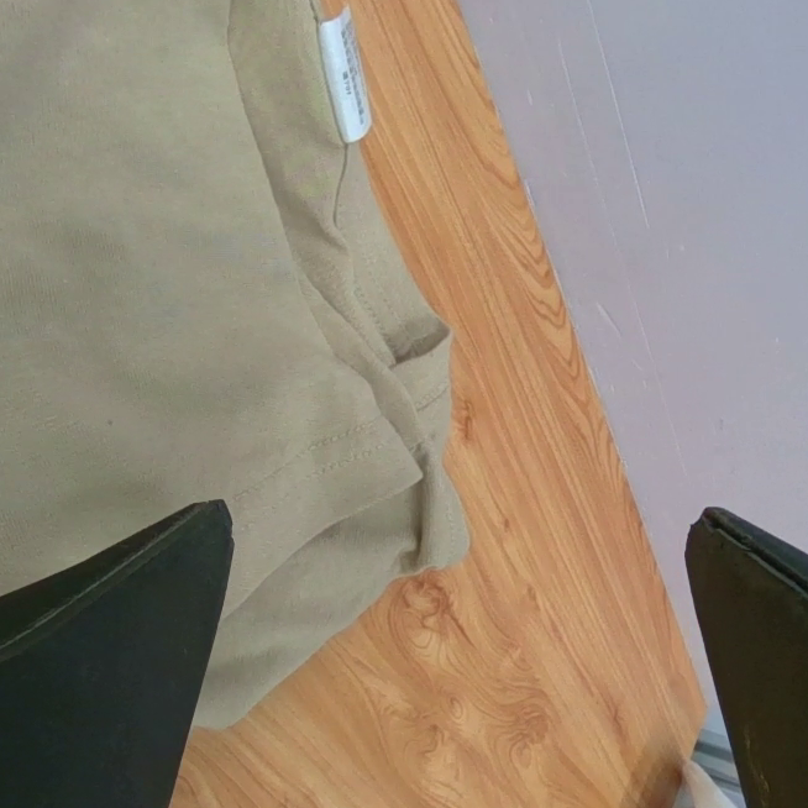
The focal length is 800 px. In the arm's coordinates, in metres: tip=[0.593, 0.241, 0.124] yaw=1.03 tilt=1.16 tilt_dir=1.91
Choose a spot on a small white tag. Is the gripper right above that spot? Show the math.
Small white tag: pixel (340, 46)
Spot straight below the gripper: (147, 477)
Error right in the picture ≈ 0.039 m
Error up in the picture ≈ 0.111 m
Picture right, in the arm's axes = (cos(yaw), sin(yaw)) = (cos(1.03), sin(1.03)) = (0.515, 0.857)
Picture up, in the arm's axes = (-sin(yaw), cos(yaw)) = (-0.857, 0.515)
Move = error right × picture right + error up × picture up = 0.039 × (0.515, 0.857) + 0.111 × (-0.857, 0.515) = (-0.075, 0.091) m
New position = tip + move = (0.593, 0.241) + (-0.075, 0.091) = (0.518, 0.332) m
Length of the move = √((-0.075)² + 0.091²) = 0.118 m
Lined up (within 0.02 m)? 0.118 ≥ 0.02, so no
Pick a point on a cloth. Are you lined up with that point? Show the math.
Cloth: pixel (54, 315)
Spot straight below the gripper: (147, 477)
Error right in the picture ≈ -0.022 m
Error up in the picture ≈ 0.040 m
Picture right, in the arm's axes = (cos(yaw), sin(yaw)) = (cos(1.03), sin(1.03)) = (0.515, 0.857)
Picture up, in the arm's axes = (-sin(yaw), cos(yaw)) = (-0.857, 0.515)
Move = error right × picture right + error up × picture up = -0.022 × (0.515, 0.857) + 0.040 × (-0.857, 0.515) = (-0.046, 0.002) m
New position = tip + move = (0.593, 0.241) + (-0.046, 0.002) = (0.547, 0.243) m
Length of the move = √((-0.046)² + 0.002²) = 0.046 m
Lined up (within 0.02 m)? 0.046 ≥ 0.02, so no
